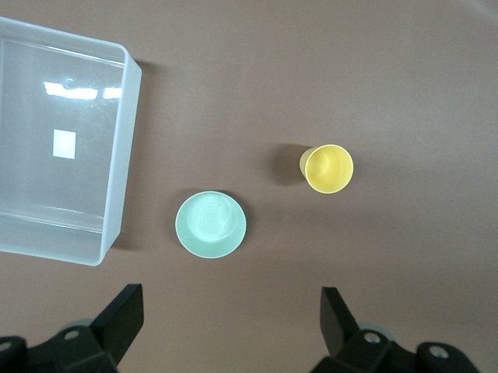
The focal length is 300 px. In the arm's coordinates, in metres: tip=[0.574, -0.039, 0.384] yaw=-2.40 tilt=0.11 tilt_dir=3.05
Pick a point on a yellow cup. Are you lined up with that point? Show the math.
Yellow cup: at (325, 165)
Going straight down, the gripper lands at: (230, 188)
Gap right in the picture ≈ 0.173 m
Gap up in the picture ≈ 0.039 m
Picture right, in the arm's axes = (cos(yaw), sin(yaw)) = (cos(-2.40), sin(-2.40)) = (-0.737, -0.675)
Picture up, in the arm's axes = (-sin(yaw), cos(yaw)) = (0.675, -0.737)
Move = gap right * picture right + gap up * picture up = 0.173 * (-0.737, -0.675) + 0.039 * (0.675, -0.737) = (-0.101, -0.146) m
Goal = tip + move = (0.574, -0.039) + (-0.101, -0.146) = (0.473, -0.185) m
Distance to move = sqrt((-0.101)^2 + (-0.146)^2) = 0.178 m
Lined up (within 0.02 m)? 0.178 >= 0.02, so no
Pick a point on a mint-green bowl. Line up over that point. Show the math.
Mint-green bowl: at (210, 223)
Going straight down, the gripper lands at: (230, 188)
Gap right in the picture ≈ -0.039 m
Gap up in the picture ≈ -0.065 m
Picture right, in the arm's axes = (cos(yaw), sin(yaw)) = (cos(-2.40), sin(-2.40)) = (-0.737, -0.675)
Picture up, in the arm's axes = (-sin(yaw), cos(yaw)) = (0.675, -0.737)
Move = gap right * picture right + gap up * picture up = -0.039 * (-0.737, -0.675) + (-0.065) * (0.675, -0.737) = (-0.015, 0.074) m
Goal = tip + move = (0.574, -0.039) + (-0.015, 0.074) = (0.559, 0.035) m
Distance to move = sqrt((-0.015)^2 + 0.074^2) = 0.076 m
Lined up before the move (within 0.02 m)? 0.076 >= 0.02, so no
